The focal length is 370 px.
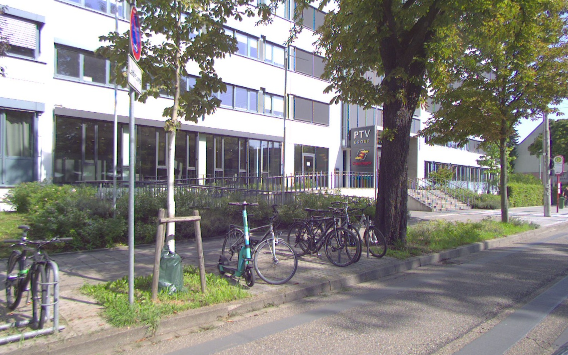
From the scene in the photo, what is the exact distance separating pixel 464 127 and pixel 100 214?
13.4 meters

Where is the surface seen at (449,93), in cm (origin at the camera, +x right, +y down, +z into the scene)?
(673, -330, 1562)

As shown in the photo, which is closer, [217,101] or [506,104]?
[217,101]

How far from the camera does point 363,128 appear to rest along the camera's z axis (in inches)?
1036

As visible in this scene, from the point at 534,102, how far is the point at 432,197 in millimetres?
10812

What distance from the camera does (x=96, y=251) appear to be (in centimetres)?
776

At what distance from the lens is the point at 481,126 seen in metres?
15.8

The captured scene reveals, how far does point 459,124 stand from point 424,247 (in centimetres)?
705

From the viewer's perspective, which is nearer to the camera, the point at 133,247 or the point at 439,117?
the point at 133,247

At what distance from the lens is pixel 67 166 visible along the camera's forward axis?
1538 cm

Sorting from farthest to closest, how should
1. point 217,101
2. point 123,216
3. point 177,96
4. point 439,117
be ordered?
point 439,117
point 123,216
point 217,101
point 177,96

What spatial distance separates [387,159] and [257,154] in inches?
544

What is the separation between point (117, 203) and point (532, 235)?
13598 millimetres

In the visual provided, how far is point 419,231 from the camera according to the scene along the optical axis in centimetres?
1094

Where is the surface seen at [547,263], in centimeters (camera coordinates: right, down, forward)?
(540, 171, 794)

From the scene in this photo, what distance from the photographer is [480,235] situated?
35.8 ft

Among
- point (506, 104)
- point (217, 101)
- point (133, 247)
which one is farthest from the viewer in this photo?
point (506, 104)

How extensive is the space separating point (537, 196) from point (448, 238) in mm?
28325

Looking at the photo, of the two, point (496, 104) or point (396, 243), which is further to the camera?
point (496, 104)

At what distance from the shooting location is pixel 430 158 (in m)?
37.0

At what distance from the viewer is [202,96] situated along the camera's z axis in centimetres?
542

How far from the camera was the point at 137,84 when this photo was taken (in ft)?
13.2

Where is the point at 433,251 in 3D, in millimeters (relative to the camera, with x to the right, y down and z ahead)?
(3353, 1623, 8544)
